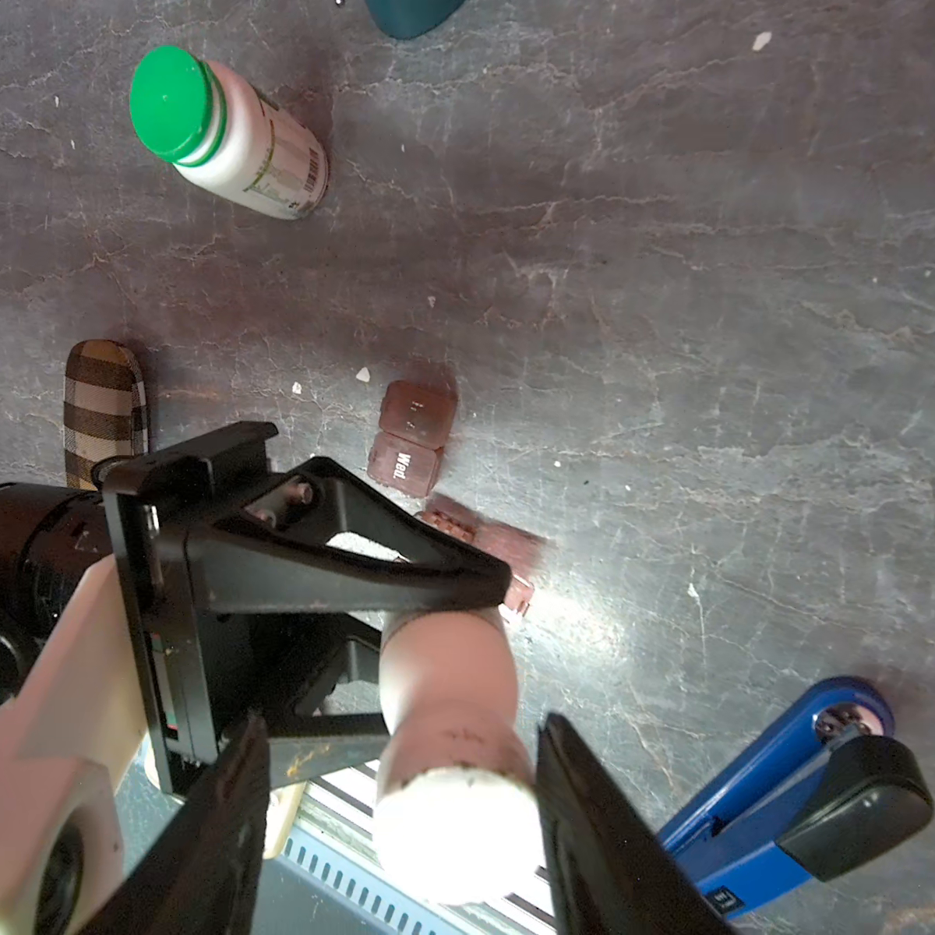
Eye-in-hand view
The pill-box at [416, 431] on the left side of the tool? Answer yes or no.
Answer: No.
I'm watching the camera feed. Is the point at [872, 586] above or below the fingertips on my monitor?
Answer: Above.
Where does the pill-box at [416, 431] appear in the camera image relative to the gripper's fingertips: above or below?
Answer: Above.
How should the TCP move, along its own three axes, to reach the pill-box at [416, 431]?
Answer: 15 mm right, 36 mm down, 210 mm forward.
